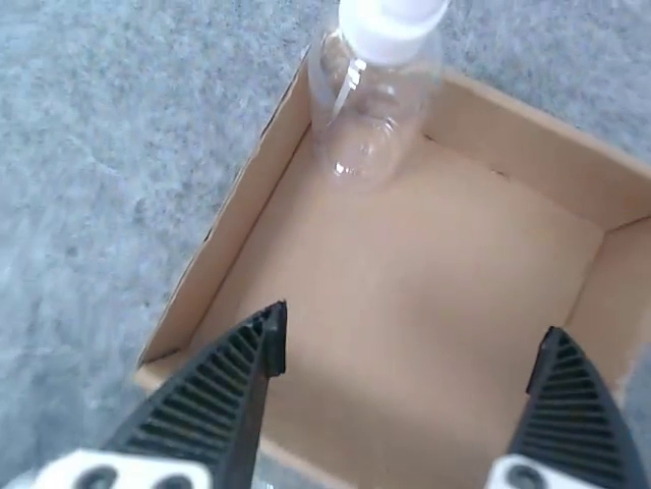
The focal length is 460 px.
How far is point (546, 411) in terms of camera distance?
3.61 inches

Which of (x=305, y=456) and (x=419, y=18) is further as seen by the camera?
(x=305, y=456)

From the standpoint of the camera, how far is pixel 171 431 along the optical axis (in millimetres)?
83

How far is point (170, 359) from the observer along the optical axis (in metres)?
0.179

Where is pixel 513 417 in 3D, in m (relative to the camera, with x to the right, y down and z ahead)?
(0.078, 0.075, 0.202)

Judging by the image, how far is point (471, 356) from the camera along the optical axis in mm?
208

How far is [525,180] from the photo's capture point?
0.221 metres

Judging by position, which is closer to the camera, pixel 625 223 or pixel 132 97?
pixel 625 223

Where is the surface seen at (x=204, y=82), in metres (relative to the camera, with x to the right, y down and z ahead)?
(-0.066, -0.083, 0.234)

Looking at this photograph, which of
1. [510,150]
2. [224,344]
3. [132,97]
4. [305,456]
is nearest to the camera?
[224,344]

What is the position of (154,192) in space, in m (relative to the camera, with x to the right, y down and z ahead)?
(-0.087, -0.026, 0.221)

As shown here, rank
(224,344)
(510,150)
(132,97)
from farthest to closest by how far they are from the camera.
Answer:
(132,97) → (510,150) → (224,344)

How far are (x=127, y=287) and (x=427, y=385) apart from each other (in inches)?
5.63

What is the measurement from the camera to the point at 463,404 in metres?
0.203

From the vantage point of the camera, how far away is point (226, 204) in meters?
0.168

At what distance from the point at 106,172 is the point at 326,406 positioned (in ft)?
0.498

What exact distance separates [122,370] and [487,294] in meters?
0.168

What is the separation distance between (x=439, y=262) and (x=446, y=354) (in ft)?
0.138

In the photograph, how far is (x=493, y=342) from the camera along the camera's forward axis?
0.209 meters

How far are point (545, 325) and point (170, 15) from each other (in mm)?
243

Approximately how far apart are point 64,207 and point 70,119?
0.045 meters

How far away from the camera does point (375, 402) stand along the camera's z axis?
20.2cm

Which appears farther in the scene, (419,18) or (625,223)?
(625,223)
